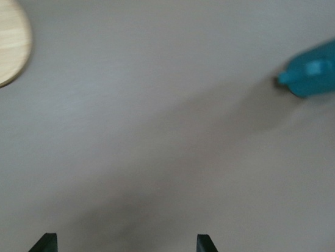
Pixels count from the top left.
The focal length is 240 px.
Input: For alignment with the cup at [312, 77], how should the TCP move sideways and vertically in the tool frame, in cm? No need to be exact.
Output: Right 26 cm, up 15 cm
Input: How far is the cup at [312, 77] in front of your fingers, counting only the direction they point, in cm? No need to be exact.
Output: 19 cm
